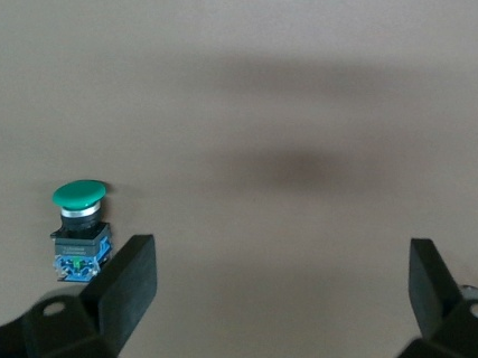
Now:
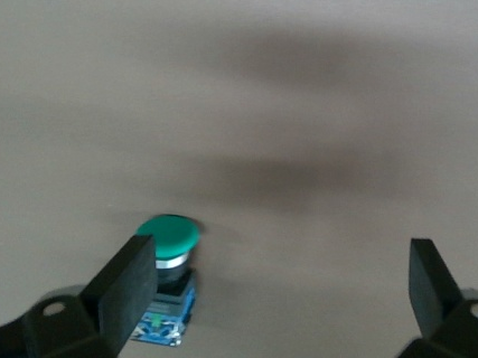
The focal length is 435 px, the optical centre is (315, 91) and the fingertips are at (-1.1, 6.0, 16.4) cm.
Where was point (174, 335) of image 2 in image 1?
[92, 273]
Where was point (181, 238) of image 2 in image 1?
[88, 194]
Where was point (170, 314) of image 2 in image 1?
[87, 255]
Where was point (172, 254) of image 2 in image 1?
[82, 206]
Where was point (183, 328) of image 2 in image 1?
[99, 268]
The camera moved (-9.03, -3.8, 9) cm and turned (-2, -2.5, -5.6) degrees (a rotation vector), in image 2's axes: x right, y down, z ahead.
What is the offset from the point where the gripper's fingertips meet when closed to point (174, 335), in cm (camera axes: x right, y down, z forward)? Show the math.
In image 1: (92, 273)
Lens distortion: small
Corrected for the turn = (92, 273) rotated by (2, 2.5, 5.6) degrees = (103, 231)
Shift in y = 231 - 335 = -104 px
Pixels from centre = 231 - 91 = 140 px
Depth = (focal length * move down - pixels from centre * move ahead) / shift = (435 * (-3.8) - 140 * 9) / (-104) = (-1653 - 1260) / (-104) = -2913 / (-104) = 28.0 cm
Right of the camera ~ -9.2 cm
Down from the camera ~ 15.9 cm
From the fingertips = (right, down, depth) - fingertips = (-9.2, 15.9, 28.0) - (-1.1, 6.0, 16.4) = (-8.1, 9.9, 11.6) cm
Between the fingers? no
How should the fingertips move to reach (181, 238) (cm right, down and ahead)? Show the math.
In image 1: (88, 194)
Lens distortion: small
Corrected for the turn = (88, 194) rotated by (2, 2.5, 5.6) degrees = (105, 155)
Shift in y = 155 - 238 = -83 px
Pixels from centre = 155 - 91 = 64 px
Depth = (focal length * move down - pixels from centre * move ahead) / shift = (435 * (-3.8) - 64 * 9) / (-83) = (-1653 - 576) / (-83) = -2229 / (-83) = 26.9 cm
Right of the camera = (x - centre x) * depth / focal length = (181 - 315) * 26.9 / 435 = -8.3 cm
Down from the camera = (y - centre y) * depth / focal length = (238 - 91) * 26.9 / 435 = 9.1 cm
From the fingertips = (right, down, depth) - fingertips = (-8.3, 9.1, 26.9) - (-1.1, 6.0, 16.4) = (-7.2, 3.1, 10.5) cm
Between the fingers? no
